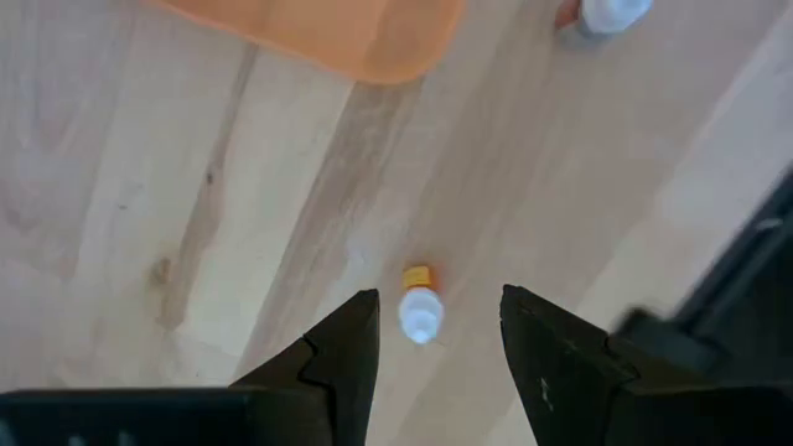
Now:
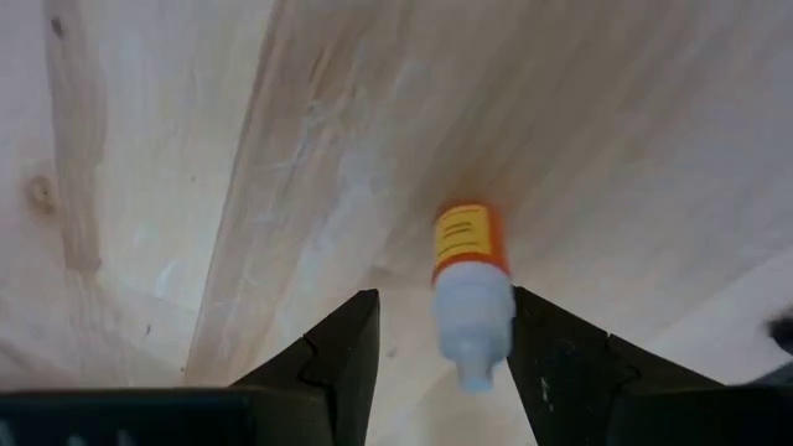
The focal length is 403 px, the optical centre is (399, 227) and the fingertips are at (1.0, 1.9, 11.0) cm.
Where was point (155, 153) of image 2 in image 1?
[242, 241]
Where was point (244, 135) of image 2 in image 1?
[297, 228]
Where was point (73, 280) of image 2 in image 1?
[157, 336]
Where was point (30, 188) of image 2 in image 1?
[156, 267]
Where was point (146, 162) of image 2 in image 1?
[235, 247]
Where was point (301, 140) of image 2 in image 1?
[327, 232]
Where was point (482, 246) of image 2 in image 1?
[424, 283]
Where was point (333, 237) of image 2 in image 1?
[340, 292]
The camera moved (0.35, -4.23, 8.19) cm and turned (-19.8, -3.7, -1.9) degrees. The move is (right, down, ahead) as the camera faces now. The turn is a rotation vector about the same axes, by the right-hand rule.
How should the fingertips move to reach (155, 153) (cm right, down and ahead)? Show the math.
Match in image 1: (242, 241)
Lens distortion: small
With the camera's turn undone = (242, 241) rotated by (19.8, 3.7, 1.9) degrees = (266, 94)
Disparity in x = 266 - 155 = 111 px
Pixels from centre = 266 - 399 = -133 px
Depth = (focal length * move right - pixels from centre * move ahead) / disparity = (403 * 0.35 - (-133) * 8.19) / 111 = (141.05 - (-1089.27)) / 111 = 1230.32 / 111 = 11.1 cm
Right of the camera = (x - centre x) * depth / focal length = (155 - 399) * 11.1 / 403 = -6.7 cm
Down from the camera = (y - centre y) * depth / focal length = (153 - 227) * 11.1 / 403 = -2.0 cm
Offset = (right, down, depth) - fingertips = (-6.7, -2.0, 11.1) - (1.0, 1.9, 11.0) = (-7.7, -3.9, 0.1) cm
Between the fingers? no
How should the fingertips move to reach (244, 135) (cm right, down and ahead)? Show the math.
Match in image 1: (297, 228)
Lens distortion: small
With the camera's turn undone = (297, 228) rotated by (19.8, 3.7, 1.9) degrees = (321, 81)
Disparity in x = 321 - 244 = 77 px
Pixels from centre = 321 - 399 = -78 px
Depth = (focal length * move right - pixels from centre * move ahead) / disparity = (403 * 0.35 - (-78) * 8.19) / 77 = (141.05 - (-638.82)) / 77 = 779.87 / 77 = 10.1 cm
Right of the camera = (x - centre x) * depth / focal length = (244 - 399) * 10.1 / 403 = -3.9 cm
Down from the camera = (y - centre y) * depth / focal length = (135 - 227) * 10.1 / 403 = -2.3 cm
Offset = (right, down, depth) - fingertips = (-3.9, -2.3, 10.1) - (1.0, 1.9, 11.0) = (-4.9, -4.2, -0.9) cm
Between the fingers? no
